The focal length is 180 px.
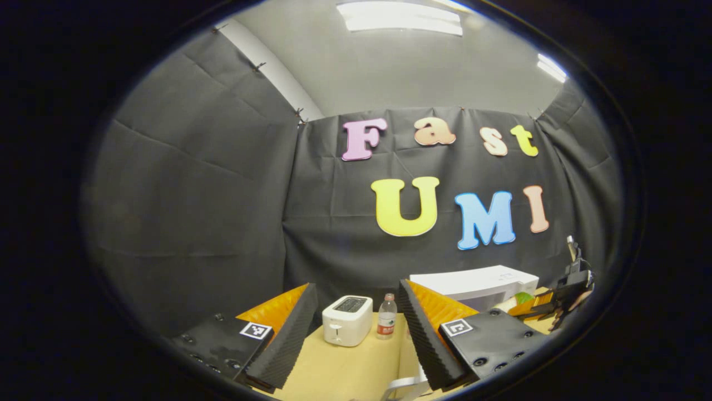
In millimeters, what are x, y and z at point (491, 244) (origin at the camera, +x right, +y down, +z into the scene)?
(691, 236, 694)

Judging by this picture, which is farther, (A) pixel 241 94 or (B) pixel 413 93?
(B) pixel 413 93

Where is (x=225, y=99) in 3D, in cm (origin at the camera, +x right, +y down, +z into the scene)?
(-64.7, -58.8, 54.7)

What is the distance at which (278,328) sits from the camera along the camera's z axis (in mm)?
70

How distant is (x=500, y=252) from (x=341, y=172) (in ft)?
3.35

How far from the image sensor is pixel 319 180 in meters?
1.02

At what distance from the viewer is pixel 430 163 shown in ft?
2.99

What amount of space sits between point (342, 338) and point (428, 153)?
1086mm

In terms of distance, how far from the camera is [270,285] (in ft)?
2.46

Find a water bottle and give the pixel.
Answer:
(386, 317)

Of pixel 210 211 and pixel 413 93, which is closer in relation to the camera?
pixel 210 211

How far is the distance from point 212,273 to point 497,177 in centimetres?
150.3

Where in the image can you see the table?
(339, 367)

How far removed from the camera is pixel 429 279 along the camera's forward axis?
584 millimetres

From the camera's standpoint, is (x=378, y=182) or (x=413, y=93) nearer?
(x=378, y=182)

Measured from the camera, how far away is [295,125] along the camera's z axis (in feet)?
3.69

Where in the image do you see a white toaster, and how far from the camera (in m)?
(347, 319), 0.450 m

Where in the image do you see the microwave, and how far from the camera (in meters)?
(476, 284), 0.417 meters

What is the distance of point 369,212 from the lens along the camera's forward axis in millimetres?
887

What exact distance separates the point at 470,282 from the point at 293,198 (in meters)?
0.99

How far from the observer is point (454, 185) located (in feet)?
2.75

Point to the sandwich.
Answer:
(522, 298)
